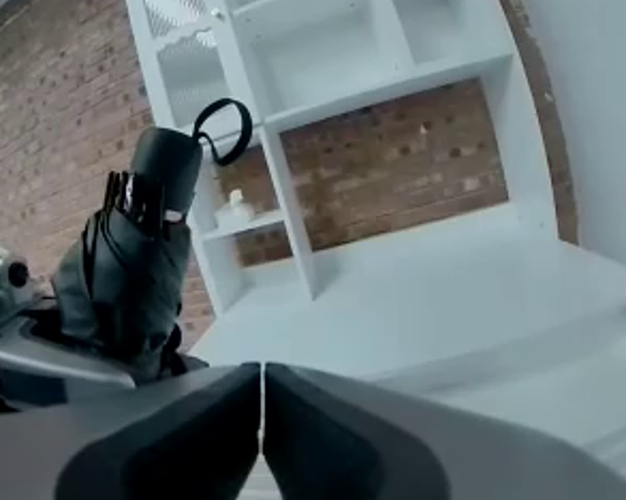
point (129, 92) distance from viewpoint	109.5 cm
point (345, 212) distance from viewpoint	116.9 cm
point (65, 18) distance from viewpoint	101.4 cm
point (116, 137) distance from viewpoint	114.6 cm
point (193, 1) distance from viewpoint	71.5 cm
point (7, 197) distance from viewpoint	126.6 cm
